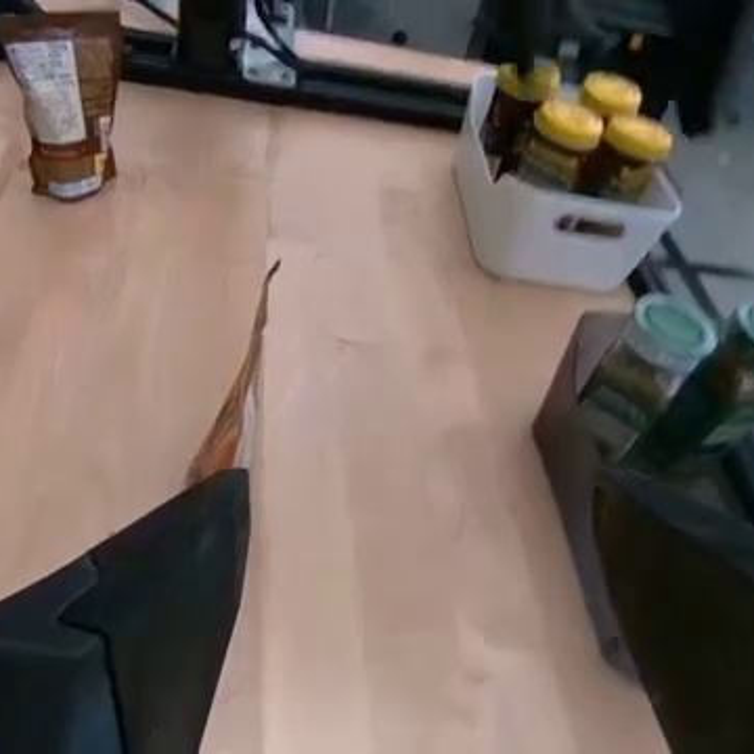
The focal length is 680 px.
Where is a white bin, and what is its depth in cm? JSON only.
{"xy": [551, 237], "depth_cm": 49.8}
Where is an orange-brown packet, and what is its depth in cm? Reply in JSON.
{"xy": [63, 45], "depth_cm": 42.0}
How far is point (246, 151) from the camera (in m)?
0.575
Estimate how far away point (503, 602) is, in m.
0.346
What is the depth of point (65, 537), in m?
0.319
